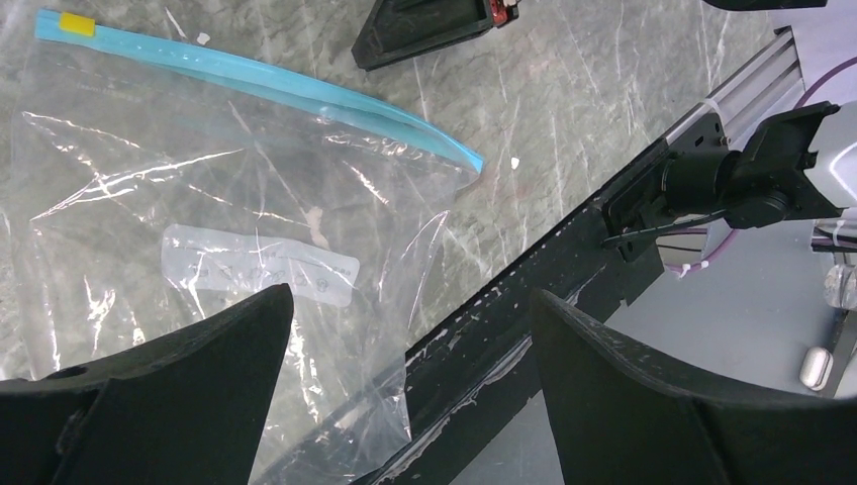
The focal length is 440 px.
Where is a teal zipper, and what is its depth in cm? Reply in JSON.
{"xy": [245, 75], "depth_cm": 27.1}
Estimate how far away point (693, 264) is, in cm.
49.1
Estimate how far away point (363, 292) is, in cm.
32.3
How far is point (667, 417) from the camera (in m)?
0.06
